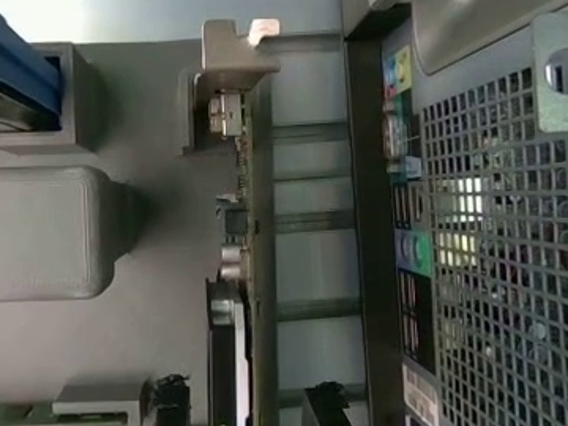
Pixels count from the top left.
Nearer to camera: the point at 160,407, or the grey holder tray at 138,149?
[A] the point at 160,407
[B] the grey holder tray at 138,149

[A]

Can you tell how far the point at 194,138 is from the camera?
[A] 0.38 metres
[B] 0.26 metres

[B]

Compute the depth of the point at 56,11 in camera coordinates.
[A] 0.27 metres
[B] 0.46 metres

[A]

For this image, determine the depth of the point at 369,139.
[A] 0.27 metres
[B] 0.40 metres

[A]

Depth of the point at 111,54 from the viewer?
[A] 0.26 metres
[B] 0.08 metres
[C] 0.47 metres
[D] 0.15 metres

[A]

